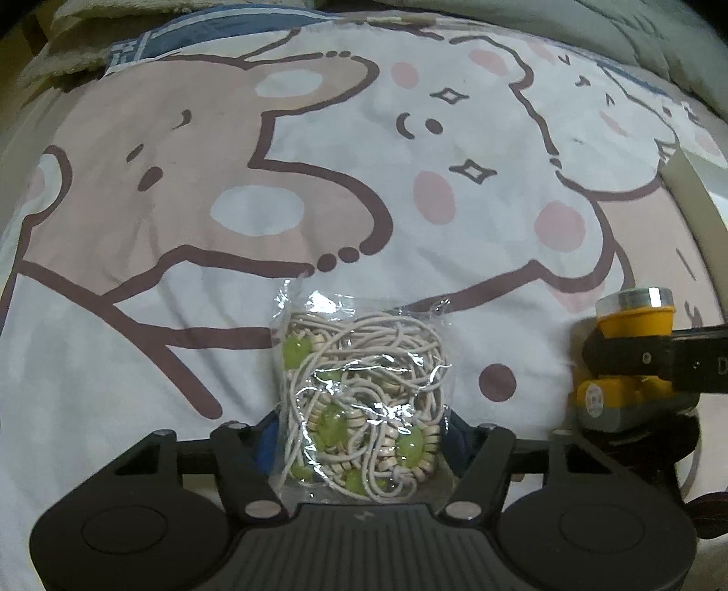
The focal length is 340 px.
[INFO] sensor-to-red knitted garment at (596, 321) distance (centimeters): Not visible.
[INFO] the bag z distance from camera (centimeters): 13.5
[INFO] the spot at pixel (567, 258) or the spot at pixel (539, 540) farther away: spot at pixel (567, 258)
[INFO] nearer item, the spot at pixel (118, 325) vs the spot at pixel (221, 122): spot at pixel (118, 325)
